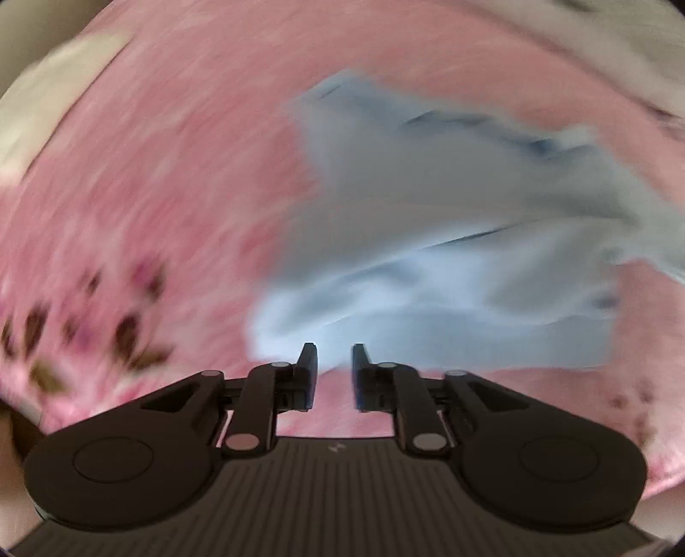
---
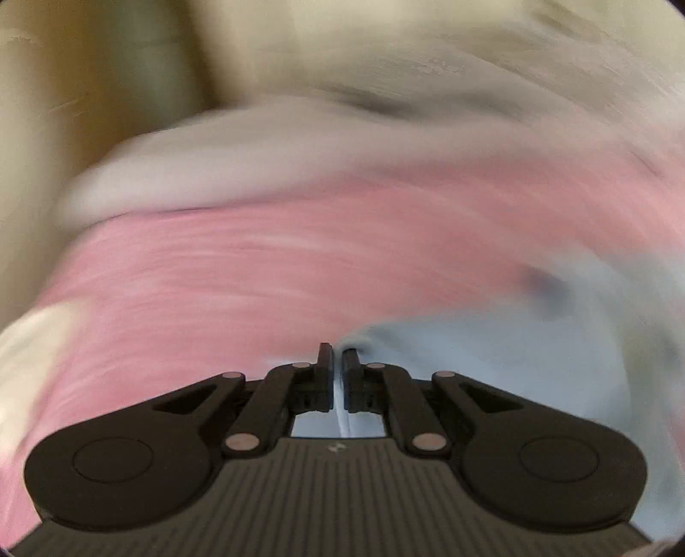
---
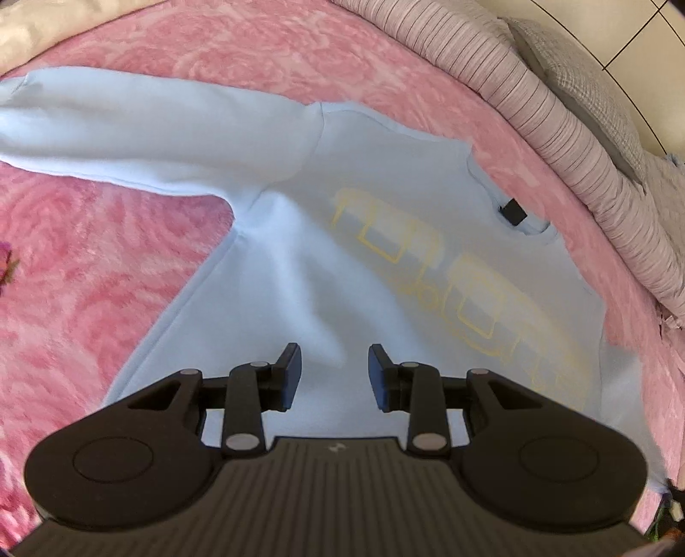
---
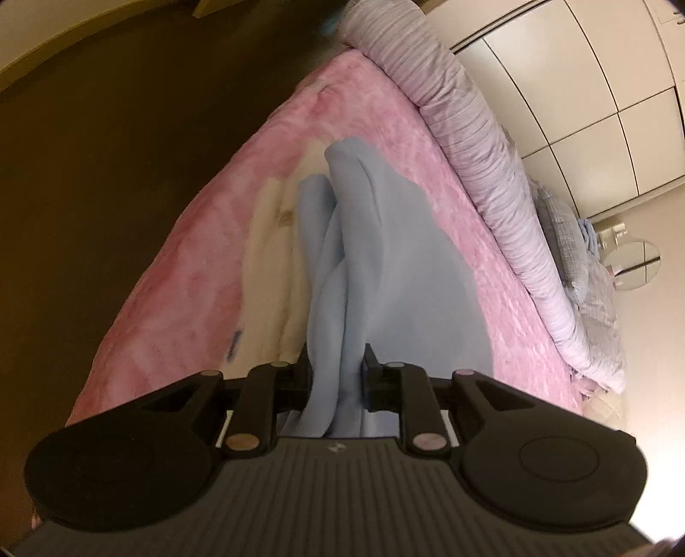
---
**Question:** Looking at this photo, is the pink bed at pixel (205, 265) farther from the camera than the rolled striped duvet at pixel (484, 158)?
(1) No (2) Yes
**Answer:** 1

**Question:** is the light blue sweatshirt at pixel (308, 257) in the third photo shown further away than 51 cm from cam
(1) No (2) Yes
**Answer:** 1

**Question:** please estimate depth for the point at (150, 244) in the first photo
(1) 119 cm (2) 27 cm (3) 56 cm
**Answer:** 2

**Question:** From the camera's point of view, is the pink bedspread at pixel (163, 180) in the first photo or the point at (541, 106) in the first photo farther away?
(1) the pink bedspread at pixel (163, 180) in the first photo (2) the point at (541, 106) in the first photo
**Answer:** 2

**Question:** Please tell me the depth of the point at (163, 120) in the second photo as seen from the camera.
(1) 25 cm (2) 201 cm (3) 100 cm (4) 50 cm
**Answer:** 2

